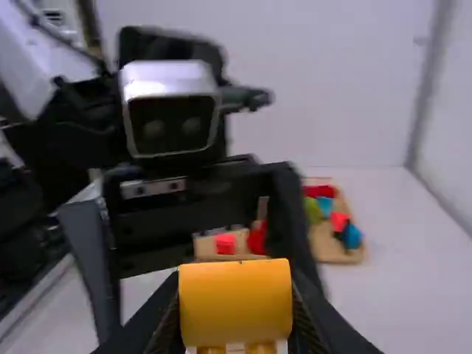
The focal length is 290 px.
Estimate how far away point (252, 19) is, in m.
0.67
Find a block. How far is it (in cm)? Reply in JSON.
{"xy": [225, 240], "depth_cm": 48.3}
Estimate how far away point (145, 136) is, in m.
0.13
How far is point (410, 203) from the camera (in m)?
0.60
